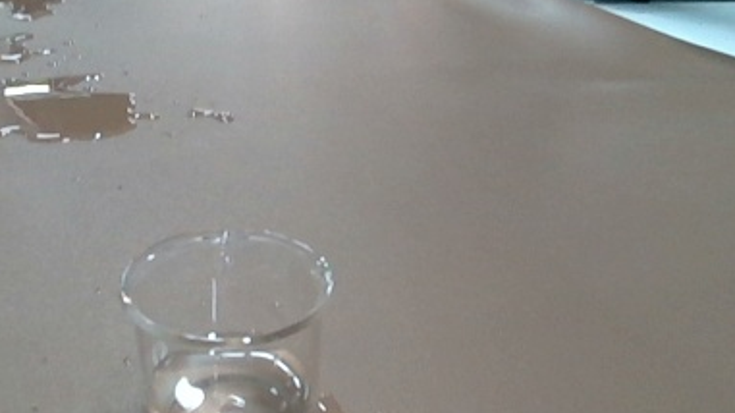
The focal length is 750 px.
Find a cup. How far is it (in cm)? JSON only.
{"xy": [222, 305], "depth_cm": 27.4}
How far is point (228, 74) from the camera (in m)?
0.519
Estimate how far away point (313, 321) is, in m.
0.265
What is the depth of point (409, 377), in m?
0.241
